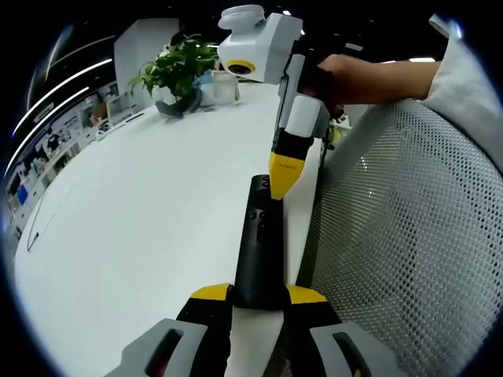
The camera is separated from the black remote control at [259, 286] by 10.8 cm.
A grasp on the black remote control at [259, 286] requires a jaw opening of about 3.6 cm.
